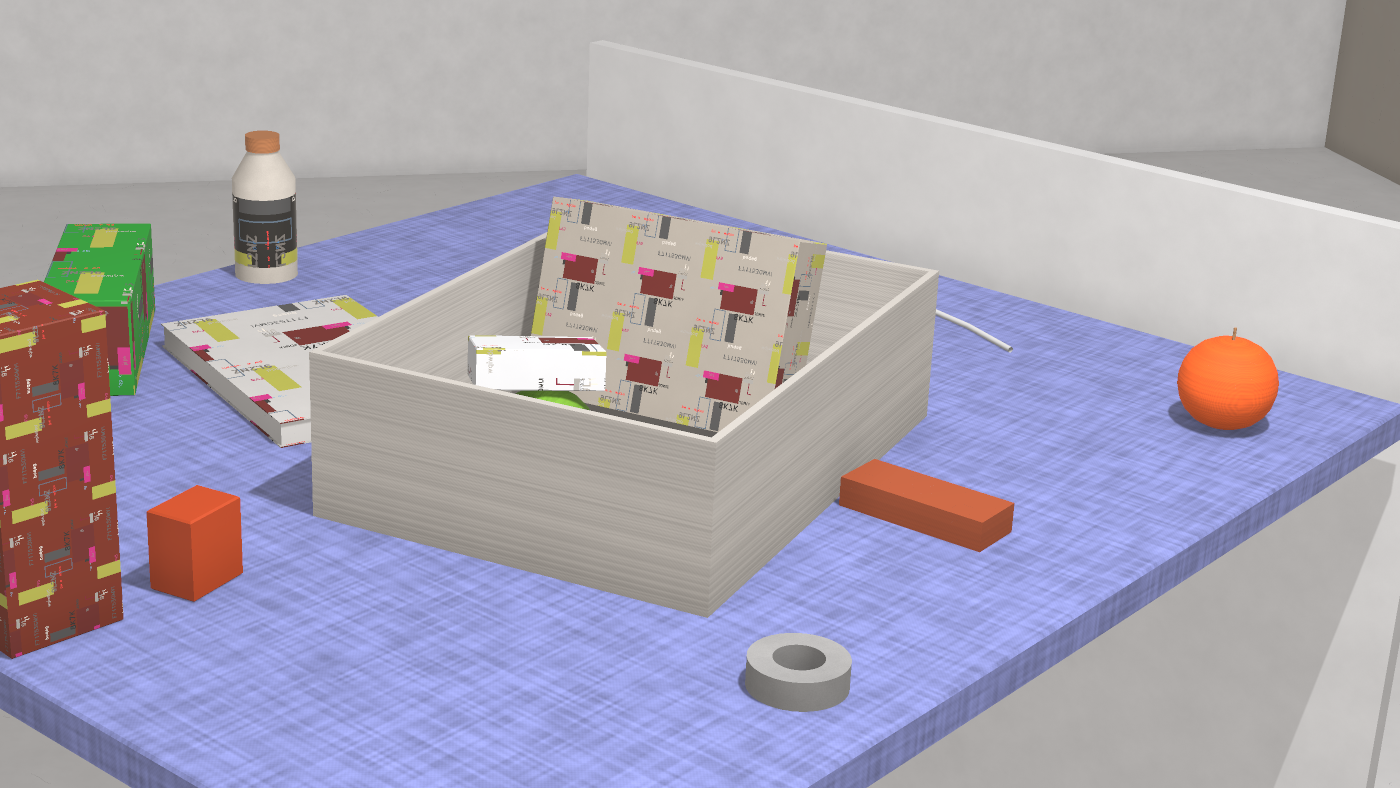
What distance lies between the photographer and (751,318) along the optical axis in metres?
1.607

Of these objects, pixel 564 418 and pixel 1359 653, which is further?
pixel 1359 653

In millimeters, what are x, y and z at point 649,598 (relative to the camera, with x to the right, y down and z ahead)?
(-32, 131, 1399)

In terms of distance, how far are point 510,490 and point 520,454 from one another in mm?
28

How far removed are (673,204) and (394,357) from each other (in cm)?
73.8

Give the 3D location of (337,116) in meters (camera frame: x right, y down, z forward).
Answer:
(-0.762, -0.584, 4.605)

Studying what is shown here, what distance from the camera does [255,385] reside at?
1.668 m

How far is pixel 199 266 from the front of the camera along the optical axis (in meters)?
4.059

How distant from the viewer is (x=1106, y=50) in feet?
16.431

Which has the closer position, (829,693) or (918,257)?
(829,693)

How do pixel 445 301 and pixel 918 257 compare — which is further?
pixel 918 257

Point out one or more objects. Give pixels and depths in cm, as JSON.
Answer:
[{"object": "bottle", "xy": [264, 213], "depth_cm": 192.9}]

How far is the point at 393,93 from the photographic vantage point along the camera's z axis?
4.618m

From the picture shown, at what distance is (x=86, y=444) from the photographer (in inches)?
50.84

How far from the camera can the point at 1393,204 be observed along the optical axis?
4799 mm

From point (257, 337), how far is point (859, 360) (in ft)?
1.697

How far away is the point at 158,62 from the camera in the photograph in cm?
447.0

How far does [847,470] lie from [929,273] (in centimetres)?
18.9
